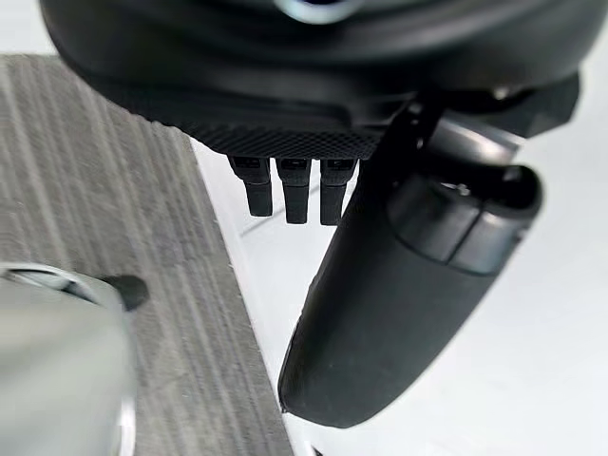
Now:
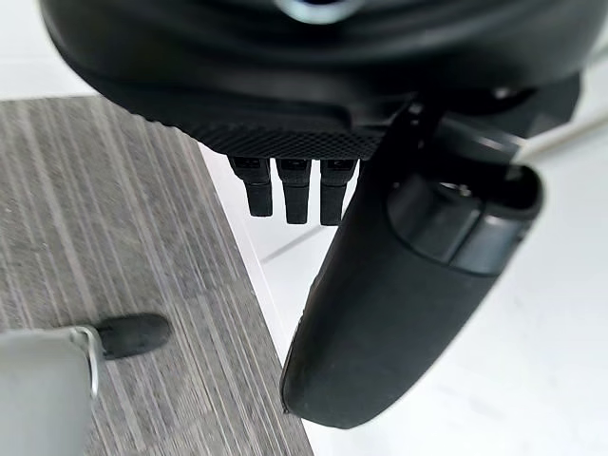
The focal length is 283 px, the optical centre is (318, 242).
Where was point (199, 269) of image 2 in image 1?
[178, 239]
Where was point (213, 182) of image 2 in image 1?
[195, 155]
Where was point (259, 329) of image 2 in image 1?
[236, 300]
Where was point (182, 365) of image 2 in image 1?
[159, 330]
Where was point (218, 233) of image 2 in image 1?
[198, 205]
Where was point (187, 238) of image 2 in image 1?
[167, 208]
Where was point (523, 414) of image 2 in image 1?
[452, 365]
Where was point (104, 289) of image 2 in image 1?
[81, 252]
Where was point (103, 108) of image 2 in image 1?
hidden
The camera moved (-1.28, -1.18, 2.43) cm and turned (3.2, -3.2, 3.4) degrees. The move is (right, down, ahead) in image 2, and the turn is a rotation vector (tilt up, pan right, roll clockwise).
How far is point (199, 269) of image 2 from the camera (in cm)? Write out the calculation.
In image 1: (178, 239)
Lens distortion: small
Corrected for the turn = (178, 239) rotated by (-3.2, 3.2, -3.4) degrees = (197, 262)
Parallax in y = 262 − 269 = -7 px, too small to triangulate
Depth by eye ≈ 58.2 cm
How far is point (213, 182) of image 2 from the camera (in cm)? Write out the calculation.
In image 1: (195, 155)
Lens distortion: small
Corrected for the turn = (195, 155) rotated by (-3.2, 3.2, -3.4) degrees = (211, 180)
Parallax in x = 211 − 213 = -2 px, too small to triangulate
Depth by eye ≈ 63.8 cm
